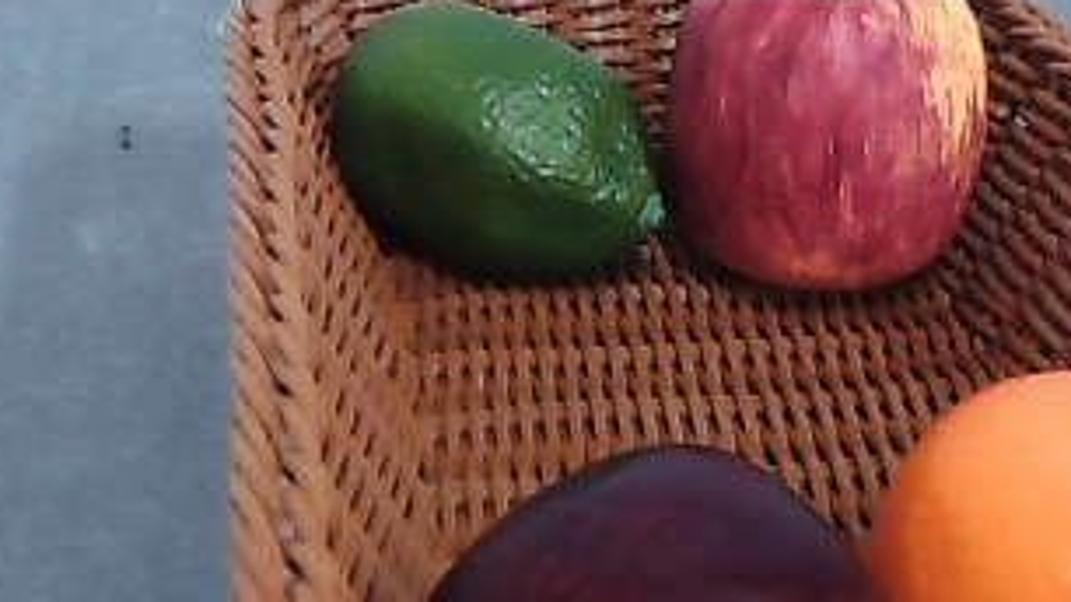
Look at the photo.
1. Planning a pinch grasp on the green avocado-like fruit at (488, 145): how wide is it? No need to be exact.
Roughly 2 inches
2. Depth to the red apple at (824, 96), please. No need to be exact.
Roughly 13 inches
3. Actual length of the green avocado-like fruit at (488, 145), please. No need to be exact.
Roughly 3 inches
